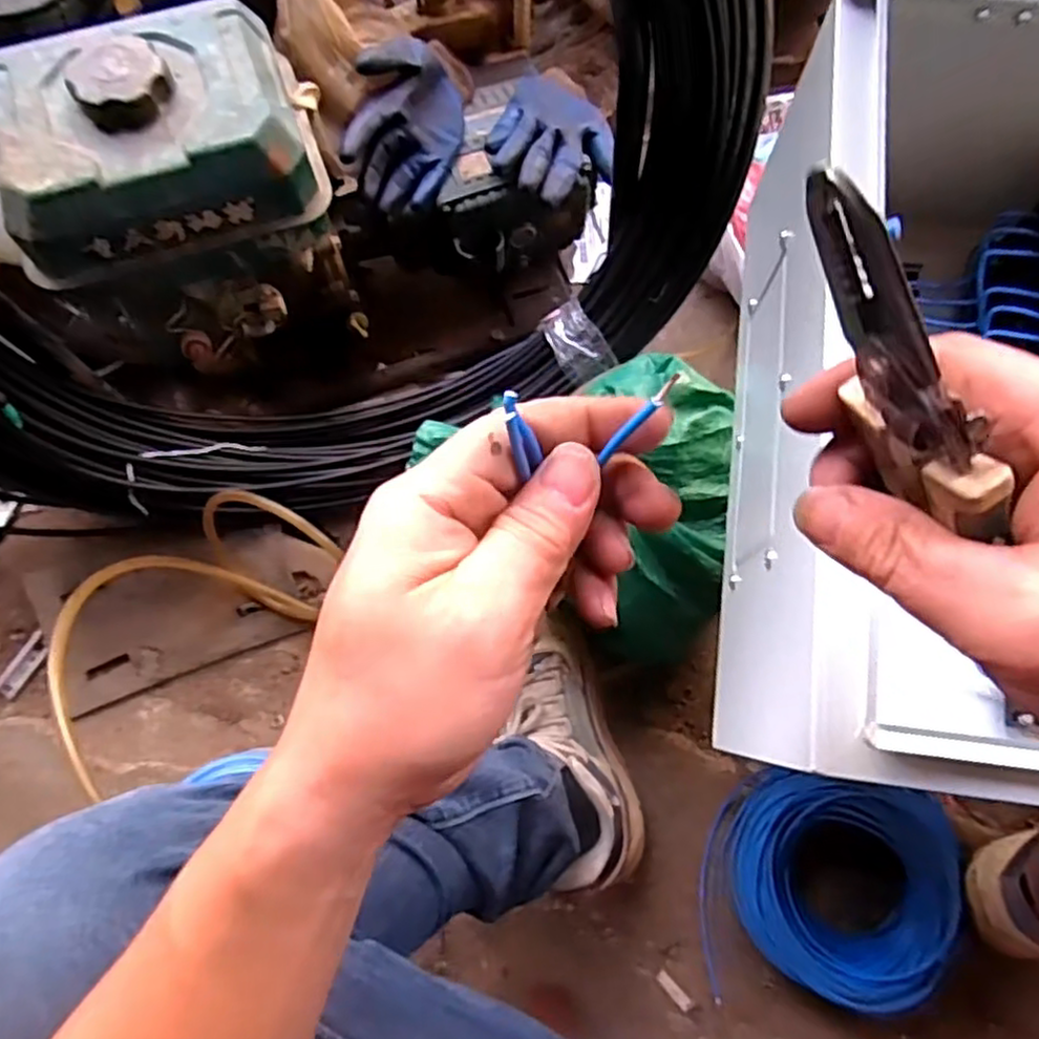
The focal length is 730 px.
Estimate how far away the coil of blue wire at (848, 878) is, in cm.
64.4
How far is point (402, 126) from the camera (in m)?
0.675
